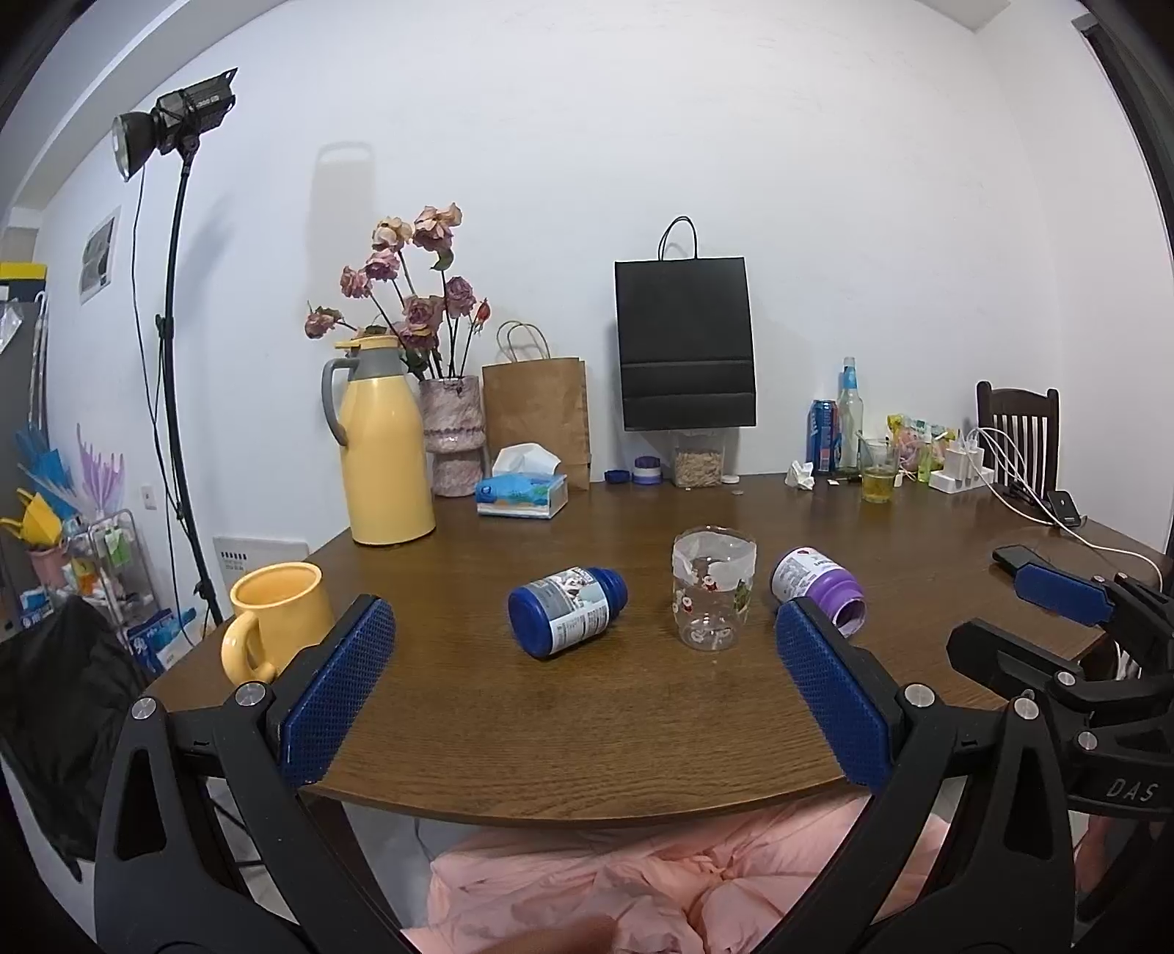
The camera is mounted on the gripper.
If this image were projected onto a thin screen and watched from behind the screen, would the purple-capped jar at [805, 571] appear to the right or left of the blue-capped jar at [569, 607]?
Left.
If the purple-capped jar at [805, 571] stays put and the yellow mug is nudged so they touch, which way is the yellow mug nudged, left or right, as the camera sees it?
Right.
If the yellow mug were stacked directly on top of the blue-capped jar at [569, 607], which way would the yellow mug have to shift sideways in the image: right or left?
Right.
